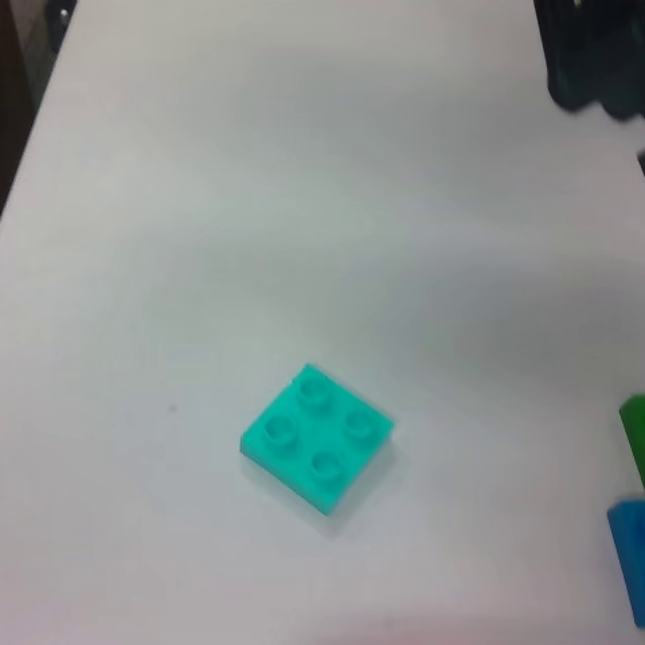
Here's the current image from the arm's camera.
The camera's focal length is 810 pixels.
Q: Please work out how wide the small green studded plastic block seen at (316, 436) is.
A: That'd be about 3.0 cm.
